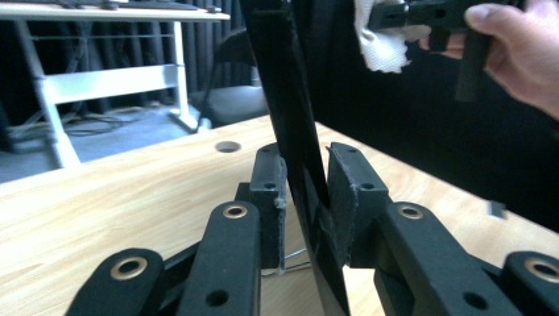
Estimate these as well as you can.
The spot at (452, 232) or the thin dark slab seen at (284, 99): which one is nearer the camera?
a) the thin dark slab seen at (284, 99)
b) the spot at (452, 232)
a)
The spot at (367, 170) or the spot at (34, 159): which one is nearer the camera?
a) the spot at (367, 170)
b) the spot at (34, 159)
a)
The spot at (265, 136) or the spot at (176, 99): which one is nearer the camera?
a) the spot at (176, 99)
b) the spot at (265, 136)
b)
